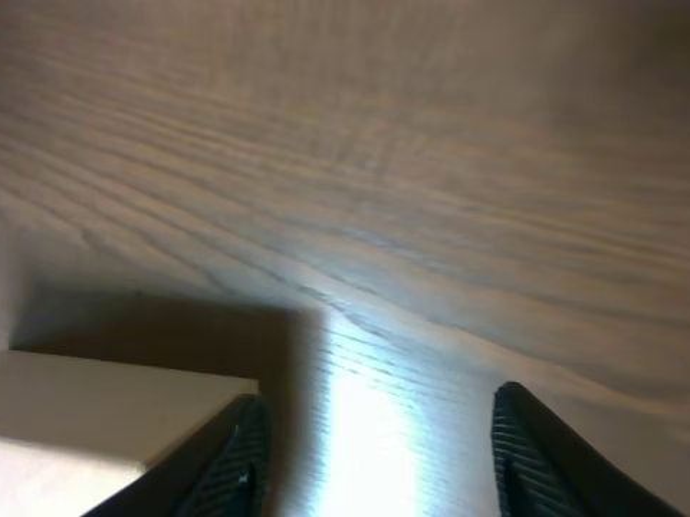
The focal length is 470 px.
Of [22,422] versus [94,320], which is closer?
[22,422]

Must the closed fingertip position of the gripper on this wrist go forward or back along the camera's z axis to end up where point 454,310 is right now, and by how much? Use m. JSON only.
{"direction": "forward", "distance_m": 0.147}

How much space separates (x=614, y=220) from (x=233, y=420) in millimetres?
202

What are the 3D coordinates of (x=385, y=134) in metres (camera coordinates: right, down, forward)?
(0.022, -0.064, 0.240)

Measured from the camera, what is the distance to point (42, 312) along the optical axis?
0.323 m

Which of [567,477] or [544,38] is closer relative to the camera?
[567,477]

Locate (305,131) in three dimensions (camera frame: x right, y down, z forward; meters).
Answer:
(-0.021, -0.069, 0.253)

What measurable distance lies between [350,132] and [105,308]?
0.194 m

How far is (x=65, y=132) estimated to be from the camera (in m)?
0.298

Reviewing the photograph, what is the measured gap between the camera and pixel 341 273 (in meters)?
0.258

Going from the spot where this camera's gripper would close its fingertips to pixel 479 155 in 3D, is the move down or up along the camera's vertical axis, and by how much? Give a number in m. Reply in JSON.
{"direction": "up", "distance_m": 0.086}

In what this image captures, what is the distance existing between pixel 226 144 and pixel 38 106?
0.134 meters

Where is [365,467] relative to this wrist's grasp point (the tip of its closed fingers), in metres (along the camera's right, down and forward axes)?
(0.007, 0.086, 0.174)

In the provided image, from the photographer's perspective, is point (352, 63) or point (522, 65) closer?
point (522, 65)

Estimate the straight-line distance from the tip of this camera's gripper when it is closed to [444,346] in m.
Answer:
0.159

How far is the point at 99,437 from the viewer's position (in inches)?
8.43

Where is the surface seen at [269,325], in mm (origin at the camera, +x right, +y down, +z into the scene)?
(-43, 39, 275)

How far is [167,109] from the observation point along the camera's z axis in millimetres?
275

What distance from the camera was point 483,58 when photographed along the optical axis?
0.222 meters

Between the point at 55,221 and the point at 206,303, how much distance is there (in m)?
0.118

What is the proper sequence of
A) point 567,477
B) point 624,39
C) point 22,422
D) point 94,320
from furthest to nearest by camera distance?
point 94,320 → point 22,422 → point 624,39 → point 567,477

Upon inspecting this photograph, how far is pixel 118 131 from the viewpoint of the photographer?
0.941 ft

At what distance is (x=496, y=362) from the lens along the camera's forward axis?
0.239 metres

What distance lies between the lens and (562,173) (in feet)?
0.716

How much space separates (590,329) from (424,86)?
0.147 m

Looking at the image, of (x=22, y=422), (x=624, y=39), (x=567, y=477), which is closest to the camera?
(x=567, y=477)

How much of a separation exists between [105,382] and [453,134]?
0.781 feet
